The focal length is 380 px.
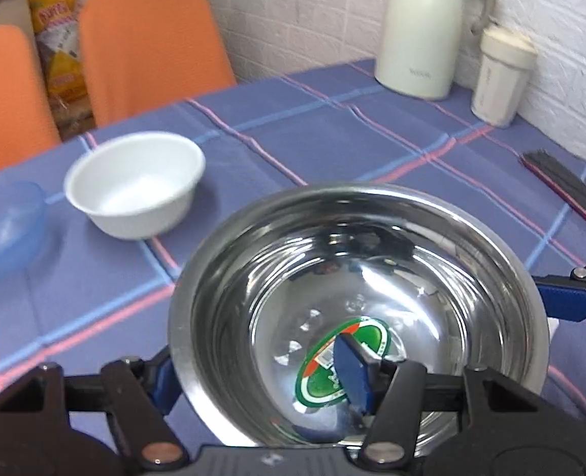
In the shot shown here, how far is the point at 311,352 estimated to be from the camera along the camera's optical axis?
0.152m

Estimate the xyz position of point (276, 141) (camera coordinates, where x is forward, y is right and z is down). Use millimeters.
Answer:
(403, -17, -105)

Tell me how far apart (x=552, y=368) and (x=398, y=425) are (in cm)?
22.9

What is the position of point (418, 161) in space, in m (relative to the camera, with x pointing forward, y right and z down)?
(0.395, 0.138, -0.084)

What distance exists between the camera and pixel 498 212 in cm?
34.2

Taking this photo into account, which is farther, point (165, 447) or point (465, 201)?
point (465, 201)

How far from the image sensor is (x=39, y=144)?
0.655m

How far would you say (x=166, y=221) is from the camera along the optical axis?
279 mm

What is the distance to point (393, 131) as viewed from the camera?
44.2 centimetres

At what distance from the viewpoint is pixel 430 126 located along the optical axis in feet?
1.538

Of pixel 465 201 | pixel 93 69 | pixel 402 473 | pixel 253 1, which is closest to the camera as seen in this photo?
pixel 402 473

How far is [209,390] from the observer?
0.102 m

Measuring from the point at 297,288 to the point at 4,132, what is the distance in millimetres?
794

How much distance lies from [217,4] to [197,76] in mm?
395

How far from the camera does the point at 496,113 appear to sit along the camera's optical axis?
49.2 centimetres

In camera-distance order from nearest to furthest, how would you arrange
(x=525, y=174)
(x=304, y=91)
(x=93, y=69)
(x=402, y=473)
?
1. (x=402, y=473)
2. (x=525, y=174)
3. (x=304, y=91)
4. (x=93, y=69)

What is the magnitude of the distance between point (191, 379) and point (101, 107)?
2.738 feet

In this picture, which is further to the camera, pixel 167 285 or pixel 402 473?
pixel 167 285

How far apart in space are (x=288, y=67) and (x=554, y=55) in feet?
2.244

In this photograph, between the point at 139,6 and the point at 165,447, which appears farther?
the point at 139,6

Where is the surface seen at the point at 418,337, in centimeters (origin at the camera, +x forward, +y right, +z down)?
(16.0, 5.7, 4.4)

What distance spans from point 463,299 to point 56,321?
0.250 meters

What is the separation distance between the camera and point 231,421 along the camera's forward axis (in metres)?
0.096
